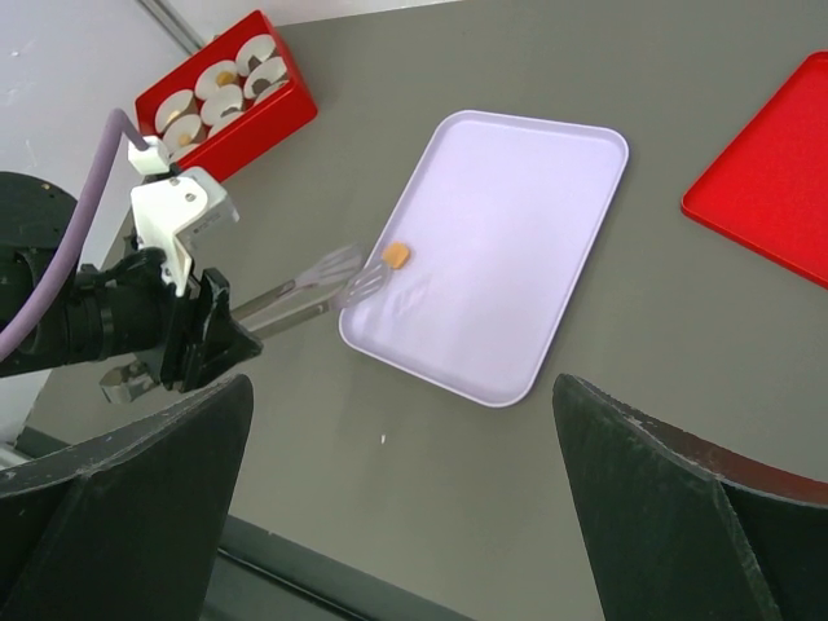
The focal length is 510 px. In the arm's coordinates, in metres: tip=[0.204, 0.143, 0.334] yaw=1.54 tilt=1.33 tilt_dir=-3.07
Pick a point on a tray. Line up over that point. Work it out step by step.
Tray: at (498, 214)
Where the gripper would land: (548, 492)
Error right in the picture ≈ -0.020 m
Error up in the picture ≈ 0.280 m
Picture right, in the arm's axes = (cos(yaw), sin(yaw)) = (cos(1.54), sin(1.54)) = (0.031, 1.000)
Picture up, in the arm's axes = (-sin(yaw), cos(yaw)) = (-1.000, 0.031)
Move = error right * picture right + error up * picture up = -0.020 * (0.031, 1.000) + 0.280 * (-1.000, 0.031) = (-0.281, -0.011) m
Target = tip + move = (0.204, 0.143) + (-0.281, -0.011) = (-0.077, 0.132) m
Distance to move = sqrt((-0.281)^2 + (-0.011)^2) = 0.281 m
Lined up before moving (within 0.02 m)? 0.281 >= 0.02, so no
